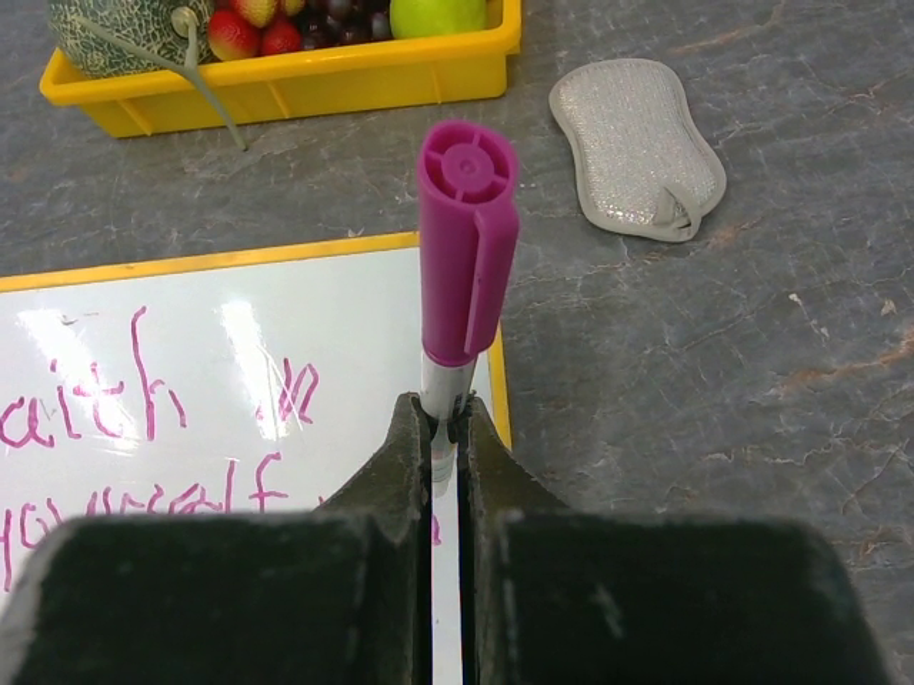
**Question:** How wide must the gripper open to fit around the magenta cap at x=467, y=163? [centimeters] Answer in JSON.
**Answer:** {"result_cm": 1.3}

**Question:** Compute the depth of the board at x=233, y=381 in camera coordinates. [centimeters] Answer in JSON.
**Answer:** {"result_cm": 22.1}

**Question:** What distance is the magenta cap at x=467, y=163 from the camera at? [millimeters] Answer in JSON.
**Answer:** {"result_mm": 65}

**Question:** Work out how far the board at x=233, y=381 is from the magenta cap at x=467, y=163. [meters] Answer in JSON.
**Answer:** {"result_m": 0.183}

